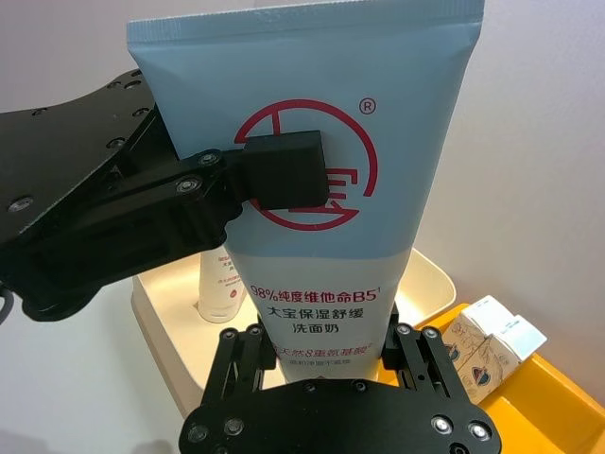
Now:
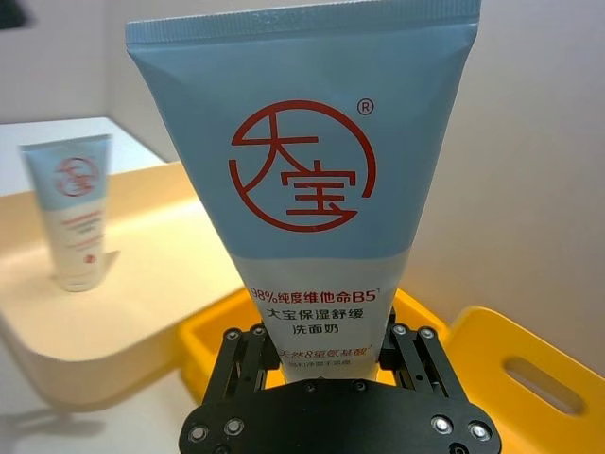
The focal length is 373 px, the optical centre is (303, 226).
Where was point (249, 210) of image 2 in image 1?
moved
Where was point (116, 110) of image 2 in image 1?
hidden
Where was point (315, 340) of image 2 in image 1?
moved
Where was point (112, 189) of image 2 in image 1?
hidden
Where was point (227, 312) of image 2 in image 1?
hidden
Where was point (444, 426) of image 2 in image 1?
on the gripper
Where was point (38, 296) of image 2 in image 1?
[183, 323]
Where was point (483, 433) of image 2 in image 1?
on the gripper
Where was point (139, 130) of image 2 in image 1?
hidden
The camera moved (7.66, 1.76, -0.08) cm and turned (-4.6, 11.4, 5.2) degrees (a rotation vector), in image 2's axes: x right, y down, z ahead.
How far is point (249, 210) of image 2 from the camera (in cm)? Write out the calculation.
In image 1: it moved, so can't triangulate
Depth by eye ≈ 10.1 cm
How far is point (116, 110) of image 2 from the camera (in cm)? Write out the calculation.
In image 1: hidden, so can't triangulate
Depth by eye ≈ 77.5 cm
